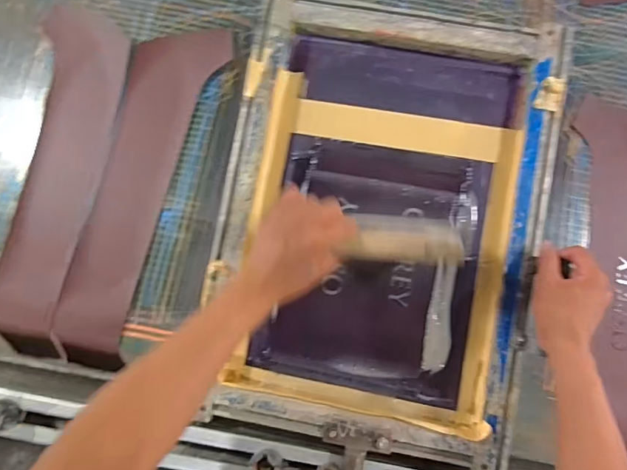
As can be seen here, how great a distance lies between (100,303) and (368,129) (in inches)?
16.00

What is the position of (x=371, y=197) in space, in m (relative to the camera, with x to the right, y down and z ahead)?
(0.076, -0.047, 0.556)

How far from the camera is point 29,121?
0.645 metres

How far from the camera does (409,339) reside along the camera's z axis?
0.526m

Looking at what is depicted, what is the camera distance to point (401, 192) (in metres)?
0.552

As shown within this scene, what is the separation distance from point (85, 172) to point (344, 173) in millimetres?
351

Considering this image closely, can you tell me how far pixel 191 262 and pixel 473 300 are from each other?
36.6cm

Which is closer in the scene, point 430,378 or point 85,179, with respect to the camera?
point 430,378

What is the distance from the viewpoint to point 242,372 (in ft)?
1.836

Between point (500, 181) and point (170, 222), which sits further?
point (170, 222)

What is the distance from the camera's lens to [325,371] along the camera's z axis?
0.540 meters

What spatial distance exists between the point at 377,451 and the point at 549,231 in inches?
14.25

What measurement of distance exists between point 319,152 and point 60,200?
350 mm

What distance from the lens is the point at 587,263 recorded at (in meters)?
0.433

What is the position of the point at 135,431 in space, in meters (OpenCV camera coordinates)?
(-0.132, 0.149, 0.348)

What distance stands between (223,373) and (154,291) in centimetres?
14.2

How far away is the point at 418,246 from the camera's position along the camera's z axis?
432 millimetres

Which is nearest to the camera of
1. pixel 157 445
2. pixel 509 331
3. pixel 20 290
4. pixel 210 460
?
pixel 157 445

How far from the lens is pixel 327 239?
433 millimetres

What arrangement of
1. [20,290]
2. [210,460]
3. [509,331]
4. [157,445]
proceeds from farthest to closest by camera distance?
1. [20,290]
2. [210,460]
3. [509,331]
4. [157,445]

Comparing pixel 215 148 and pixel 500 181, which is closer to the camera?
pixel 500 181

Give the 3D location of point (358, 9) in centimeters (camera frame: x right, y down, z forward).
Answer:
(5.8, -27.9, 55.5)

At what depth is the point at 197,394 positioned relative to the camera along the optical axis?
0.383 metres
